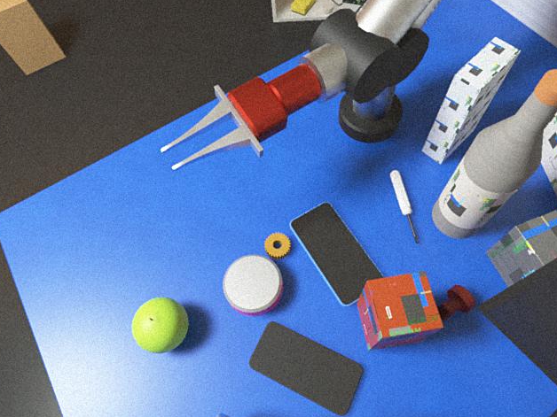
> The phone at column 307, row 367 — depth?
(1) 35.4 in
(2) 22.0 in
(2)
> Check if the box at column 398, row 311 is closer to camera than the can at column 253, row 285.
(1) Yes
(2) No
(1)
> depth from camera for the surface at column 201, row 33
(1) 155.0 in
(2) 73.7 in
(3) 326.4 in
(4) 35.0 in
(2)
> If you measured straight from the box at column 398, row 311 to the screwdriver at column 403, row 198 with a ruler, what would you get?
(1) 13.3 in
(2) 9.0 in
(2)
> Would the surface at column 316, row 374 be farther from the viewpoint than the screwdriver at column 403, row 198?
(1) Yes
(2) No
(2)
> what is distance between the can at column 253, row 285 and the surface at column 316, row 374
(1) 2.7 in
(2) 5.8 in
(2)
